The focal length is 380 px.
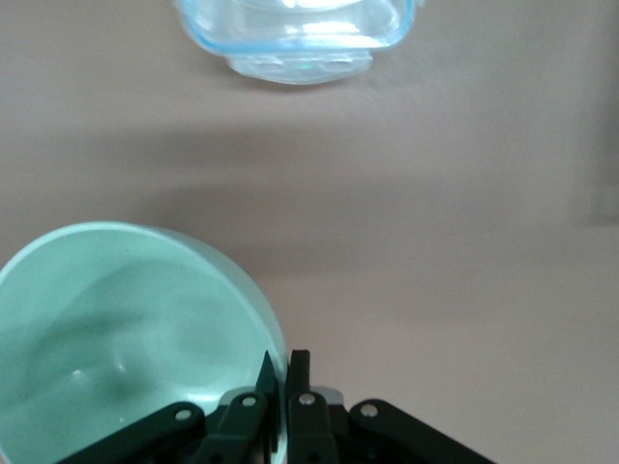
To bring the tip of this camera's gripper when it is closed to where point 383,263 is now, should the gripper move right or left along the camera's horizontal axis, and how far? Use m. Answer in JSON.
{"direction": "right", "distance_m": 0.071}

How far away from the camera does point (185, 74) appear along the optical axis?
0.271 metres

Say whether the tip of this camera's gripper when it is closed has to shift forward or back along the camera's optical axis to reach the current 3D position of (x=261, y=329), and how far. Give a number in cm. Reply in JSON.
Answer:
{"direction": "back", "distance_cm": 3.0}

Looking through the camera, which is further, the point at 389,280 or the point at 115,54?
the point at 389,280

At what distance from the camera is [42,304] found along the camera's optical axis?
0.152 metres

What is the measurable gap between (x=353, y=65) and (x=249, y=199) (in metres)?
0.126

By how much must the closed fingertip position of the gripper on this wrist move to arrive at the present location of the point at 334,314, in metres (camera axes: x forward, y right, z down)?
(0.168, 0.030, 0.012)

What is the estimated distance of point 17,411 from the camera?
0.482 ft

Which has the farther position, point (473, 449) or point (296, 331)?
point (473, 449)

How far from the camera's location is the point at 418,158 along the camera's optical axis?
29.1 cm

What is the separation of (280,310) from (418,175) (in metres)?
0.163

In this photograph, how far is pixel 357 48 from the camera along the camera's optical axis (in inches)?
8.79

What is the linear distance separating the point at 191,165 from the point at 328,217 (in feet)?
0.380

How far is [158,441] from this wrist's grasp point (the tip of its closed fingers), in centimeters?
7.3

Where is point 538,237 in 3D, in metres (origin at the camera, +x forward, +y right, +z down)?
(0.311, 0.189, 0.003)

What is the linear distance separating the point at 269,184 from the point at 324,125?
0.205 feet

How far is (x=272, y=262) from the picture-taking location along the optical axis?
316 mm

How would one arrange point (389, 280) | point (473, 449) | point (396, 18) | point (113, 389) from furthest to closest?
point (473, 449), point (389, 280), point (396, 18), point (113, 389)

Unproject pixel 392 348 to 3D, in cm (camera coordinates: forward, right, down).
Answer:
(34.2, 7.4, 10.5)

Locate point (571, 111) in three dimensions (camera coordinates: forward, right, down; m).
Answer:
(0.280, 0.196, -0.092)

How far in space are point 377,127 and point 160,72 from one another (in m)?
0.165

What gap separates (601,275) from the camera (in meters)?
0.321

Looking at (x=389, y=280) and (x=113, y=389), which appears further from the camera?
(x=389, y=280)

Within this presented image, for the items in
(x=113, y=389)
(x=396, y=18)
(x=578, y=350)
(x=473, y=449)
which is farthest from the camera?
(x=473, y=449)

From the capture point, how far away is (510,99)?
27.8 cm

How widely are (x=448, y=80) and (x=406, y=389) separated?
0.274 m

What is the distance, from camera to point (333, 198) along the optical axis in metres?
0.300
